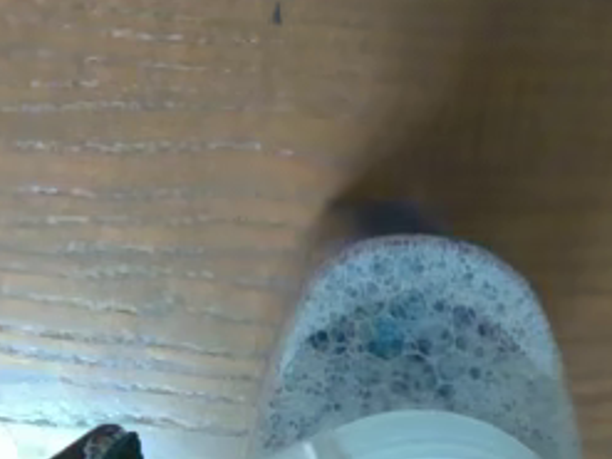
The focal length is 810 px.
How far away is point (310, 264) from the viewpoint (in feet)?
0.668

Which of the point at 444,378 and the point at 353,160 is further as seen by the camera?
the point at 353,160

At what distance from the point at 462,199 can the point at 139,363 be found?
0.091 meters

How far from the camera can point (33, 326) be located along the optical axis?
0.208m

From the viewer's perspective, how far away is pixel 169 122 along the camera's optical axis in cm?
20.2

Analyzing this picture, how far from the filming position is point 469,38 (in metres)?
0.198

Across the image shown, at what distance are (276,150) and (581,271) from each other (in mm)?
83

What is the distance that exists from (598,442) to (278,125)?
0.116 metres

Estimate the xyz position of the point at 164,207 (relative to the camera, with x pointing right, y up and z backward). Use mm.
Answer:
(-35, 6, -204)

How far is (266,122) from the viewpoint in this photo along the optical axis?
0.201 m

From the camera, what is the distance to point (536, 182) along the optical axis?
7.87 inches

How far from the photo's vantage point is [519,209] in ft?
0.659

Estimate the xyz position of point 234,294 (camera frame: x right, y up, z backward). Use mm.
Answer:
(-18, -16, -205)

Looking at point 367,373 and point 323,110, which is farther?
point 323,110

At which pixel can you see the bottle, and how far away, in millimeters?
(412, 378), 94 millimeters

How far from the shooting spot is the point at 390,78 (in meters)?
0.199
